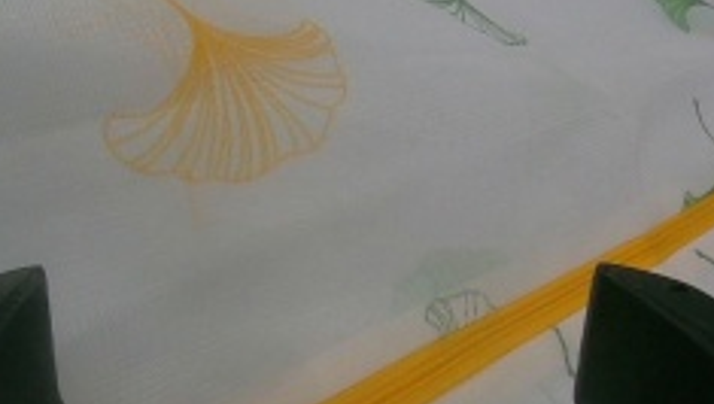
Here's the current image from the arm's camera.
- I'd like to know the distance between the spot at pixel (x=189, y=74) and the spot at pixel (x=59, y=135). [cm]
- 3.9 cm
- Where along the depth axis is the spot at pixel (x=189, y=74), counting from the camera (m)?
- 0.162 m
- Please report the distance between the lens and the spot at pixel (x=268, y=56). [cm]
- 17.9 cm
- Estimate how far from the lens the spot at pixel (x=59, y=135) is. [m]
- 0.135 m
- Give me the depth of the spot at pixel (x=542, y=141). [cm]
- 22.0 cm
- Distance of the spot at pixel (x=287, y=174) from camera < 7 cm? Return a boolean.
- false
